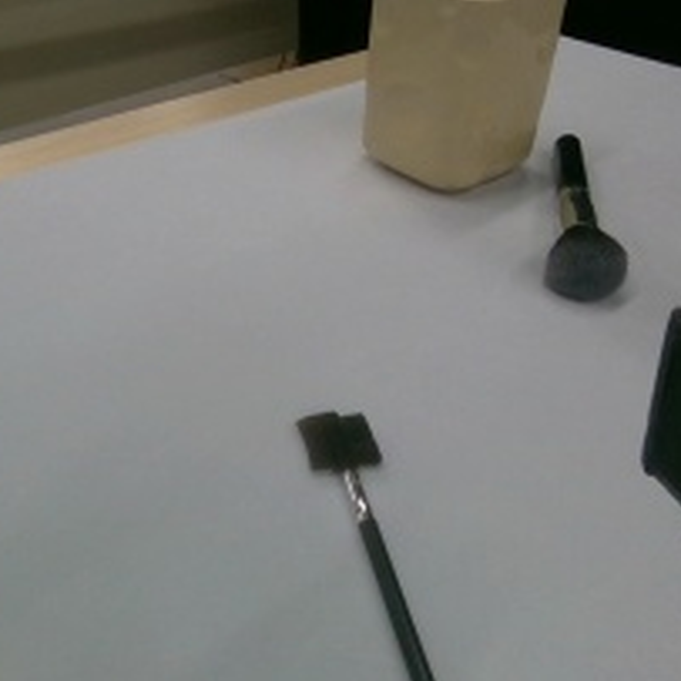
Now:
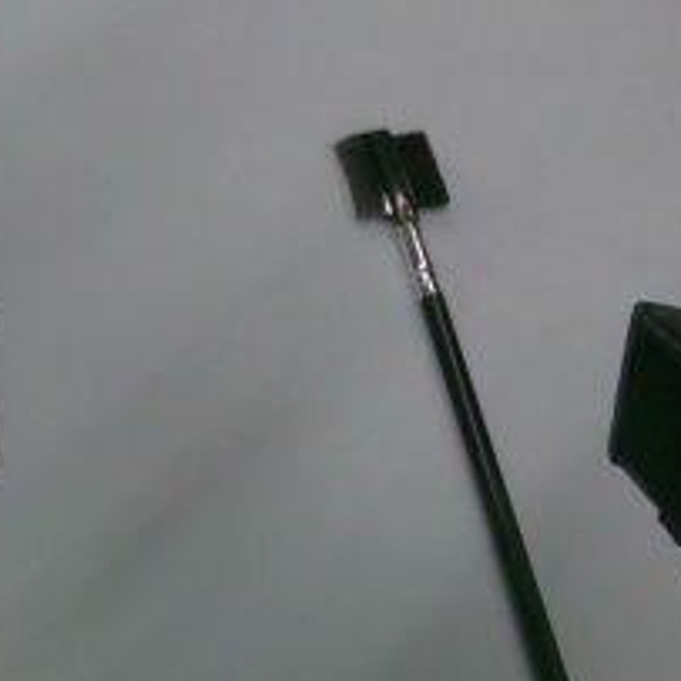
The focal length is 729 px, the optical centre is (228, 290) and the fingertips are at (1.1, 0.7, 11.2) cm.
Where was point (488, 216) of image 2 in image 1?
[415, 476]
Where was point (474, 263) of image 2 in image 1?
[404, 506]
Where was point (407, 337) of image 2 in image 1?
[347, 554]
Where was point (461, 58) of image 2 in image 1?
[392, 371]
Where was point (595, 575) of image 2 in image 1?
out of view
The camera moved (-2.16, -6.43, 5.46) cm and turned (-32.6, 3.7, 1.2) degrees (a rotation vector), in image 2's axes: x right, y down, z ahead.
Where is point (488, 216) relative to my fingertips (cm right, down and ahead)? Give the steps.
In image 1: (415, 476)
Lens distortion: small
Corrected for the turn = (415, 476) rotated by (32.6, -3.7, -1.2) degrees = (367, 46)
Shift in y = 46 - 216 = -170 px
Pixels from centre = 46 - 290 = -244 px
Depth = (focal length * move down - pixels from centre * move ahead) / shift = (729 * (-6.43) - (-244) * 5.46) / (-170) = (-4687.47 - (-1332.24)) / (-170) = -3355.23 / (-170) = 19.7 cm
Right of the camera = (x - centre x) * depth / focal length = (488 - 228) * 19.7 / 729 = 7.0 cm
Down from the camera = (y - centre y) * depth / focal length = (216 - 290) * 19.7 / 729 = -2.0 cm
From the fingertips = (right, down, depth) - fingertips = (7.0, -2.0, 19.7) - (1.1, 0.7, 11.2) = (5.9, -2.7, 8.5) cm
Is that point where the fingertips would close? no
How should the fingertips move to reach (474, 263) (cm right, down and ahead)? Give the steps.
In image 1: (404, 506)
Lens distortion: small
Corrected for the turn = (404, 506) rotated by (32.6, -3.7, -1.2) degrees = (354, 76)
Shift in y = 76 - 263 = -187 px
Pixels from centre = 76 - 290 = -214 px
Depth = (focal length * move down - pixels from centre * move ahead) / shift = (729 * (-6.43) - (-214) * 5.46) / (-187) = (-4687.47 - (-1168.44)) / (-187) = -3519.03 / (-187) = 18.8 cm
Right of the camera = (x - centre x) * depth / focal length = (474 - 228) * 18.8 / 729 = 6.3 cm
Down from the camera = (y - centre y) * depth / focal length = (263 - 290) * 18.8 / 729 = -0.7 cm
From the fingertips = (right, down, depth) - fingertips = (6.3, -0.7, 18.8) - (1.1, 0.7, 11.2) = (5.2, -1.4, 7.6) cm
Is that point where the fingertips would close? no
